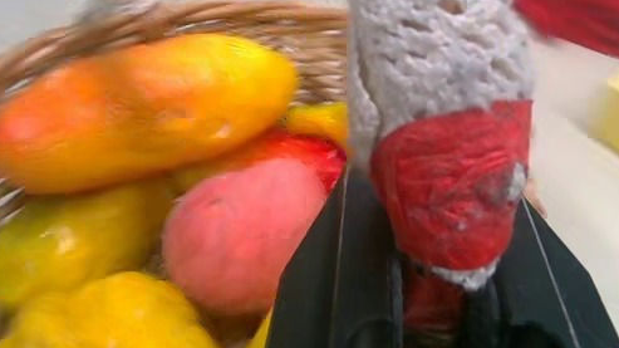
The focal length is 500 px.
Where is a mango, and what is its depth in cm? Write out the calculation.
Location: (142, 111)
Edges: (127, 48), (158, 173)
Size in the image = √((158 - 127)² + (173 - 48)²) = 129 px
True size ≈ 4.7 cm
Distance = focal length × true size / size in the image = 500 × 4.7 / 129 = 18.2 cm
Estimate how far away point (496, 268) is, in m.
0.063
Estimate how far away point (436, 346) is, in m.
0.068
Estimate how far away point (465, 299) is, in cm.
6.4
